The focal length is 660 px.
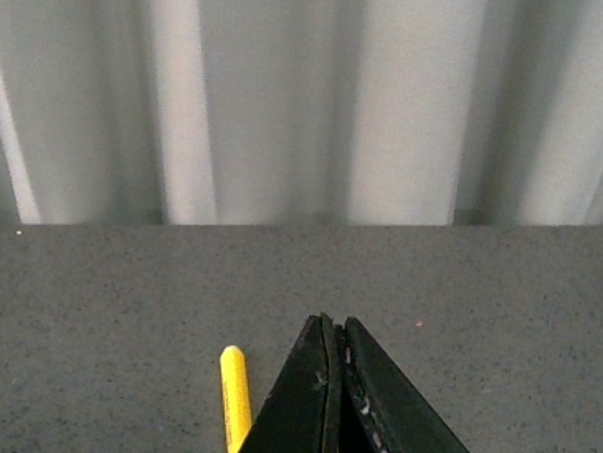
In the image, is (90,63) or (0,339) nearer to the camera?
(0,339)

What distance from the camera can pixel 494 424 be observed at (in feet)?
1.37

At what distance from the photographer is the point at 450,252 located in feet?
1.82

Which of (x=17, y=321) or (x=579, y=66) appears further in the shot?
(x=579, y=66)

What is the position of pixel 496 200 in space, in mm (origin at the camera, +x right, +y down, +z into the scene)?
(184, -25, 633)

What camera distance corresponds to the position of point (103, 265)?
52.8 cm

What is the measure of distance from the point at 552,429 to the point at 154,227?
1.134 ft

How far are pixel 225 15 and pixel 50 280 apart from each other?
24.6cm

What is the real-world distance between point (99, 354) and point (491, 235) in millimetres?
338

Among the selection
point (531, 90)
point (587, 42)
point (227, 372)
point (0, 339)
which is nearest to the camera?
point (227, 372)

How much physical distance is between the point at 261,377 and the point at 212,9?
0.840ft

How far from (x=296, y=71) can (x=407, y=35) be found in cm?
9.5

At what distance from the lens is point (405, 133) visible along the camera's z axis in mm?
534

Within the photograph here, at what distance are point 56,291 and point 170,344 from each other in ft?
0.36

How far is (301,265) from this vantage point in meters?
0.54

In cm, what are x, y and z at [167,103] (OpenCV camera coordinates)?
(-10.5, -9.7, 50.9)

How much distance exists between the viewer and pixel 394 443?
0.239 ft

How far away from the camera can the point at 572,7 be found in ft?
1.63

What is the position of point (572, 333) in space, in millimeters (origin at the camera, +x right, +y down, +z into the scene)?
(192, 75, 484)

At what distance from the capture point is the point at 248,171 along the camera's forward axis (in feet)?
1.83

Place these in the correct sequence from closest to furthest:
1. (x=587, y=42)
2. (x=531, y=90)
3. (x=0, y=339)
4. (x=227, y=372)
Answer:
(x=227, y=372) < (x=0, y=339) < (x=587, y=42) < (x=531, y=90)

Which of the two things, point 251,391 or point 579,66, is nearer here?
point 251,391

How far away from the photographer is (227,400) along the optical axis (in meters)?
0.41
